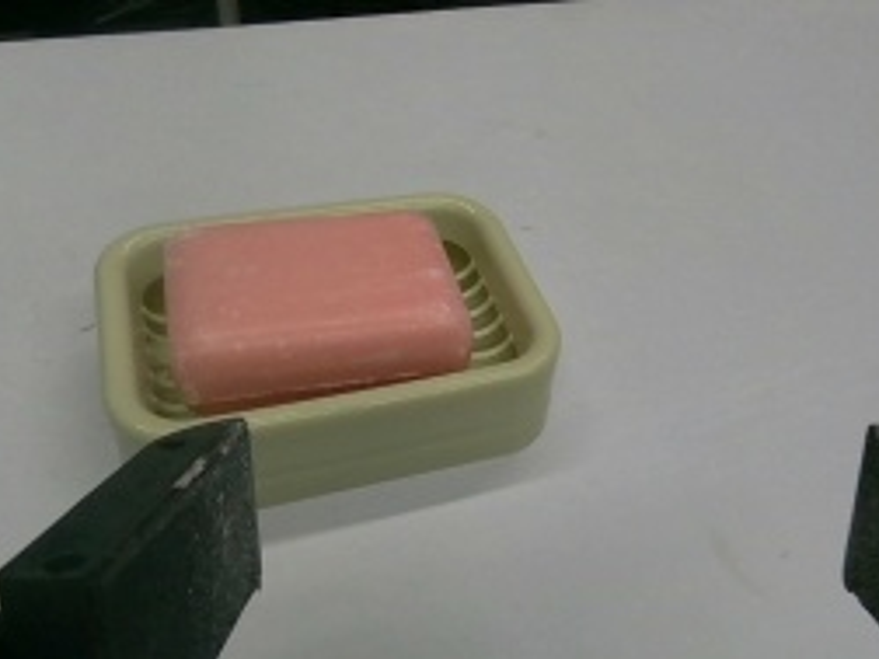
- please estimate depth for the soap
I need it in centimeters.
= 19.3
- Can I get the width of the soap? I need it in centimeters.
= 7.3
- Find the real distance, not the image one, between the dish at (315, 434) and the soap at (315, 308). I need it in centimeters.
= 3.2
